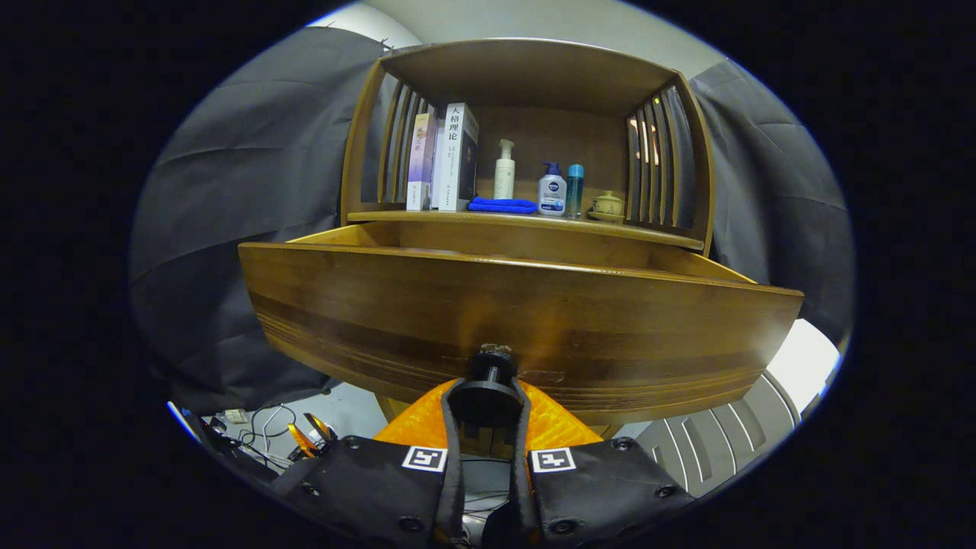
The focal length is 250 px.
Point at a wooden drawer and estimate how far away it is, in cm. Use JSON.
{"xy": [642, 332], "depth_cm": 13.6}
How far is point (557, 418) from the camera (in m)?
0.096
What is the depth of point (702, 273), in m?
0.233
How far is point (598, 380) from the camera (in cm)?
15.0
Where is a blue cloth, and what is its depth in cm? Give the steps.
Position in the image: (513, 207)
Edges: (469, 203), (537, 207)
Apparent span = √((537 − 469)² + (207 − 203)²) = 68 px
Actual span ≈ 13.5 cm
Depth = focal length × actual span ÷ apparent span = 250 × 13.5 ÷ 68 = 49.6 cm
